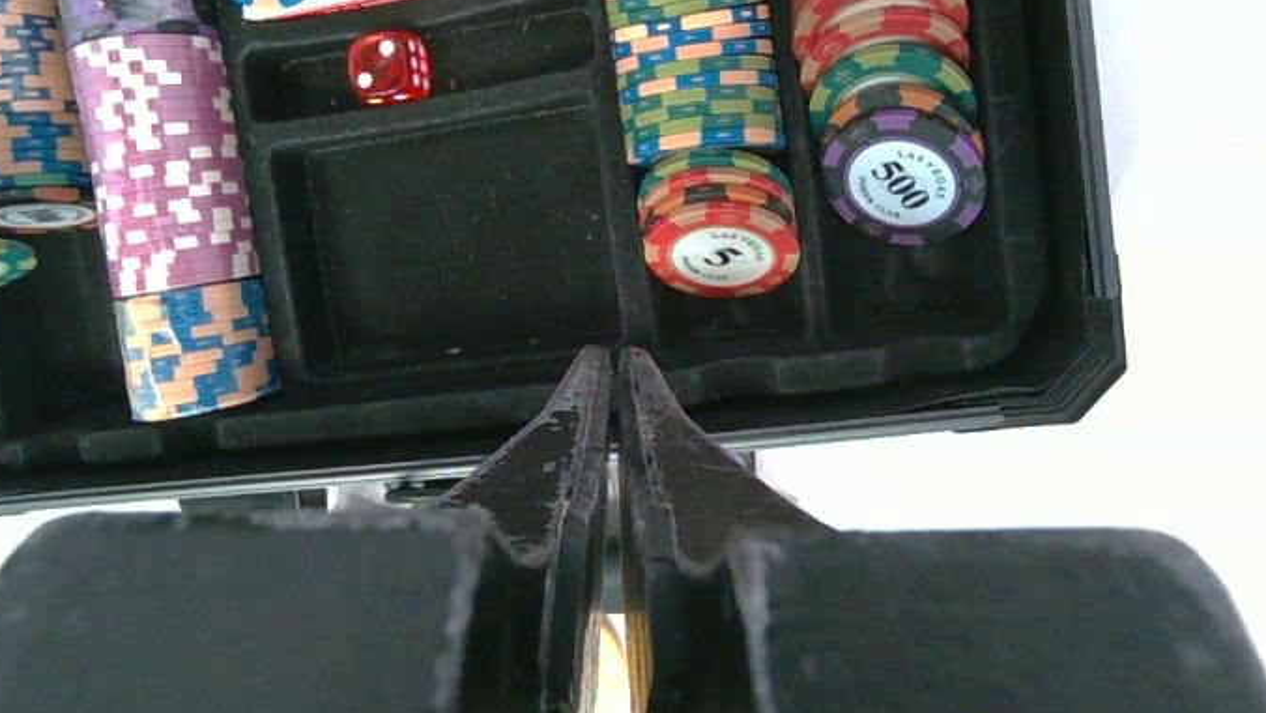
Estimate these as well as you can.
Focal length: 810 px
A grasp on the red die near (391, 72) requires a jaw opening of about 21 millimeters.
